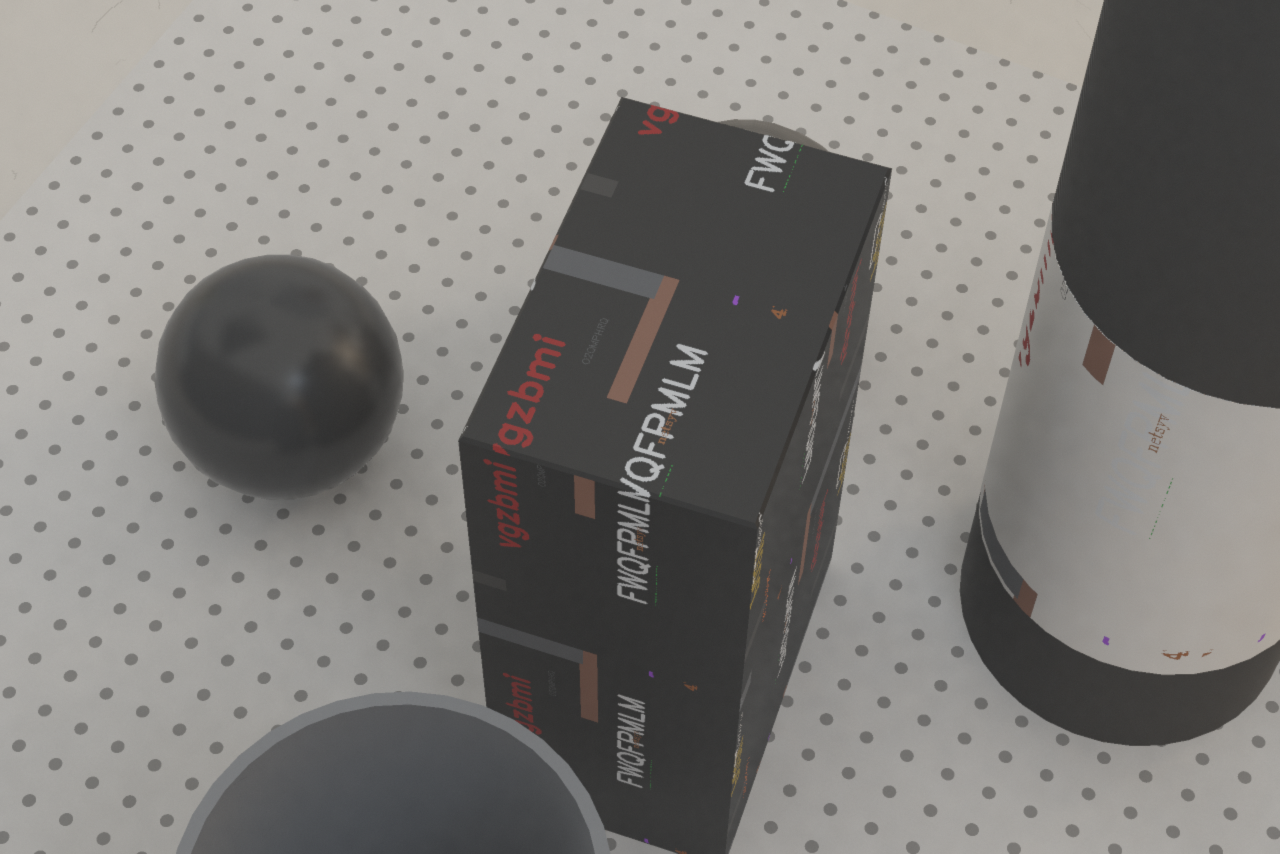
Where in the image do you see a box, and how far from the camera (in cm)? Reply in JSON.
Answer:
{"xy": [671, 461], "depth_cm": 43.3}

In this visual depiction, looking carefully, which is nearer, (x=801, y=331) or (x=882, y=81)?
(x=801, y=331)

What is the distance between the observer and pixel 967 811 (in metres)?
0.570

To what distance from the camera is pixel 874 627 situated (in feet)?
1.970

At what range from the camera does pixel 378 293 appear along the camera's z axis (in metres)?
0.663

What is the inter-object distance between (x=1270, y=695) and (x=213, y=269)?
327 millimetres

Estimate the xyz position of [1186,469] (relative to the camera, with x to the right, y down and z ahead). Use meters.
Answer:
(0.117, 0.009, 0.477)

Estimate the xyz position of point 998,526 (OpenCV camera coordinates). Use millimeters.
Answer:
(89, 25, 553)

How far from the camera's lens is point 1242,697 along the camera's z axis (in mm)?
575

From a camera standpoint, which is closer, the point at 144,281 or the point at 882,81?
the point at 144,281

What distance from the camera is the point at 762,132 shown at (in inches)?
23.83

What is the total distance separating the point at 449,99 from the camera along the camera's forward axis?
0.707 metres

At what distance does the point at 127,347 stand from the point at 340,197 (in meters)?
0.082

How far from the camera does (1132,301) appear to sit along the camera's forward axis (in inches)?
17.66

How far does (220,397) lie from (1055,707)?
231mm

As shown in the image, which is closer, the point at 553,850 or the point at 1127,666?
the point at 553,850

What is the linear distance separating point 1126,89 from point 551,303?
12.2 centimetres

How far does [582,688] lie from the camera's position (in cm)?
50.5
